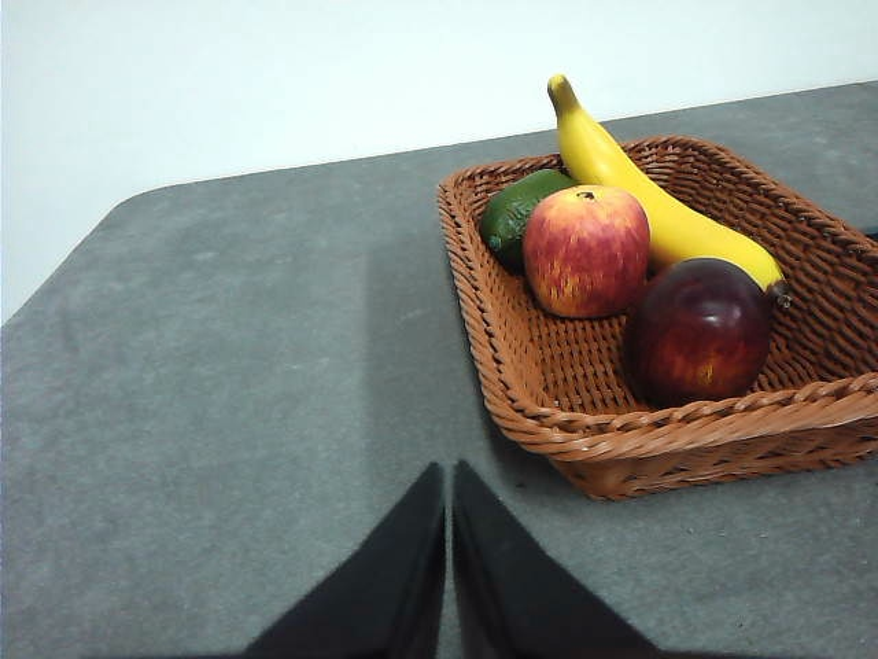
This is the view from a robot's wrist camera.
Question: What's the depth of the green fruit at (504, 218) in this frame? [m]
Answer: 0.385

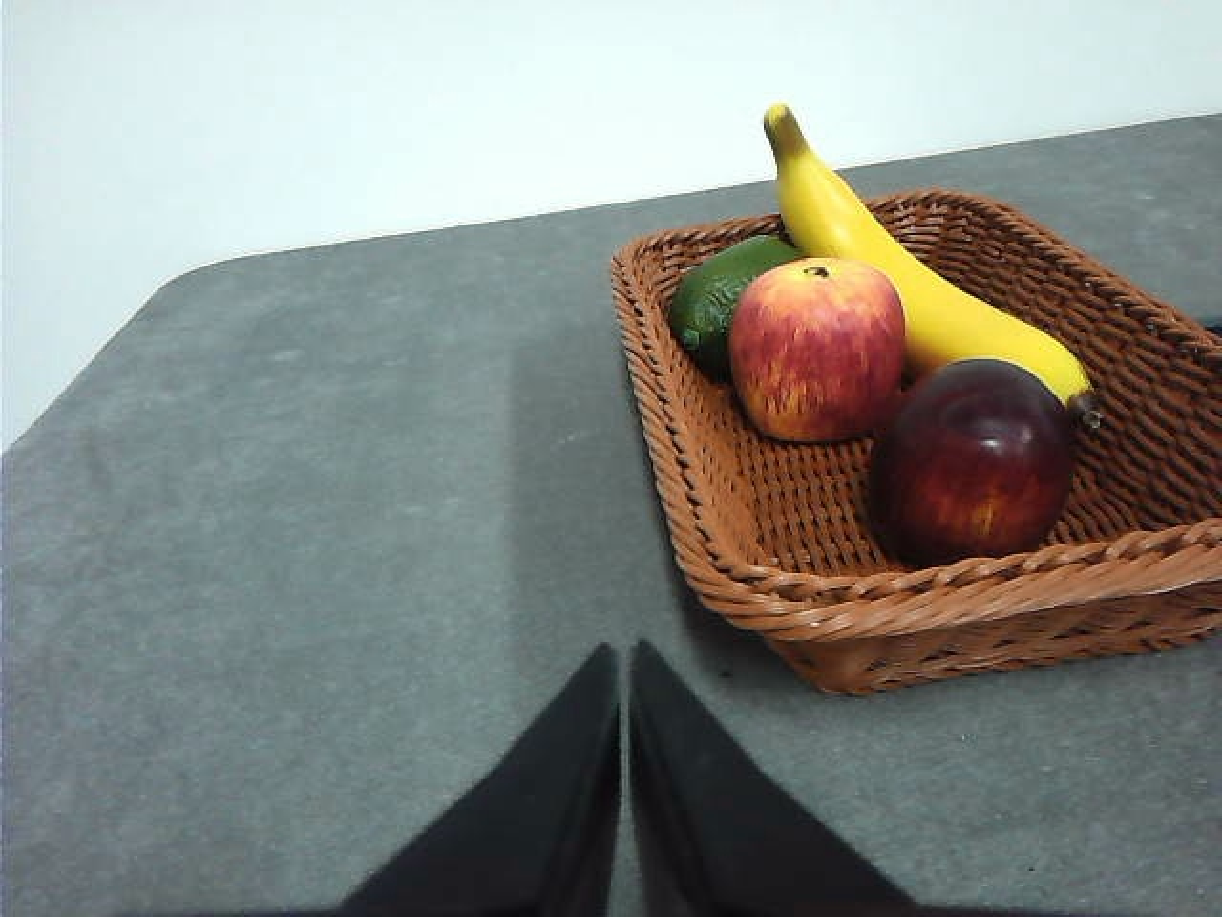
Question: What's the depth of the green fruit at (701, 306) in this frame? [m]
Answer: 0.385

